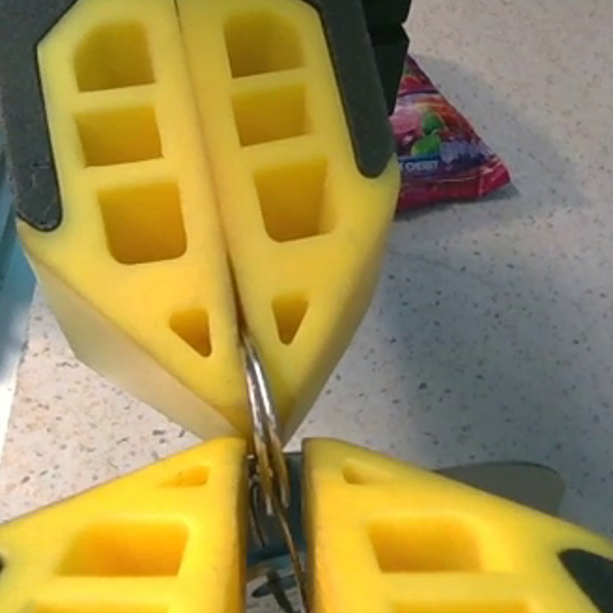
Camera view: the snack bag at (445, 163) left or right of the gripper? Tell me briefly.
The snack bag? right.
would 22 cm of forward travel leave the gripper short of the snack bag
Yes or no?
yes
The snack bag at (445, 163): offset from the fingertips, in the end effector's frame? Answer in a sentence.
Move the gripper 10.2 cm to the right, 9.5 cm down and 32.3 cm forward.
